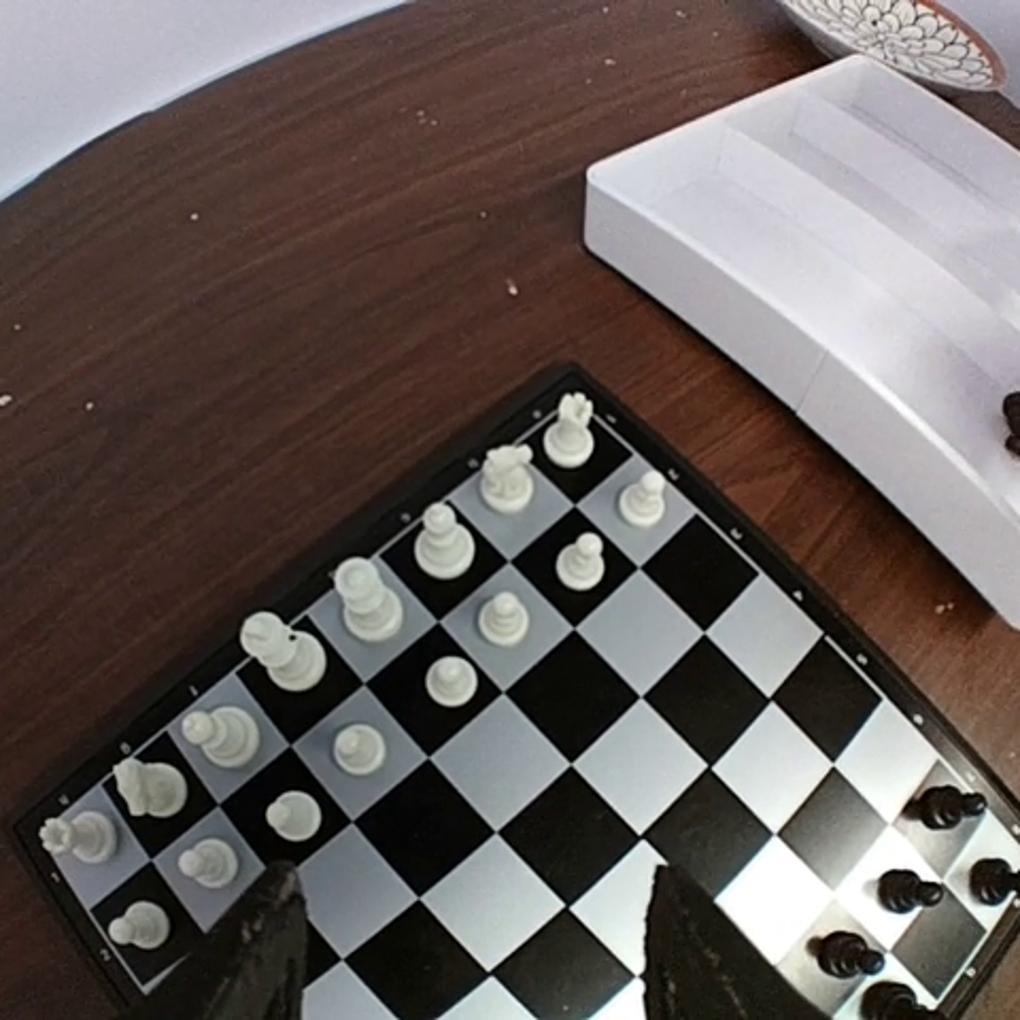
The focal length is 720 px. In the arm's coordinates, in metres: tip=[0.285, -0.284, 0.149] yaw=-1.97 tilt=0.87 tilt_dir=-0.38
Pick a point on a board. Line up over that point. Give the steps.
Board: at (689, 712)
Spot straight below the gripper: (482, 877)
Error right in the image ≈ 0.067 m
Error up in the image ≈ 0.051 m
Image right, in the arm's axes = (cos(yaw), sin(yaw)) = (cos(-1.97), sin(-1.97)) = (-0.389, -0.921)
Image up, in the arm's axes = (-sin(yaw), cos(yaw)) = (0.921, -0.389)
Move = error right · image right + error up · image up = 0.067 · (-0.389, -0.921) + 0.051 · (0.921, -0.389) = (0.021, -0.082) m
Goal = tip + move = (0.285, -0.284) + (0.021, -0.082) = (0.306, -0.366) m
Distance to move = √(0.021² + (-0.082)²) = 0.085 m
Lined up before the move (within 0.02 m)? 0.085 ≥ 0.02, so no
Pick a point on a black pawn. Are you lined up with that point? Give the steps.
Black pawn: at (902, 891)
Spot straight below the gripper: (482, 877)
Error right in the image ≈ 0.140 m
Error up in the image ≈ -0.017 m
Image right, in the arm's axes = (cos(yaw), sin(yaw)) = (cos(-1.97), sin(-1.97)) = (-0.389, -0.921)
Image up, in the arm's axes = (-sin(yaw), cos(yaw)) = (0.921, -0.389)
Move = error right · image right + error up · image up = 0.140 · (-0.389, -0.921) + (-0.017) · (0.921, -0.389) = (-0.070, -0.122) m
Goal = tip + move = (0.285, -0.284) + (-0.070, -0.122) = (0.215, -0.406) m
Distance to move = √((-0.070)² + (-0.122)²) = 0.141 m
Lined up (within 0.02 m)? 0.141 ≥ 0.02, so no
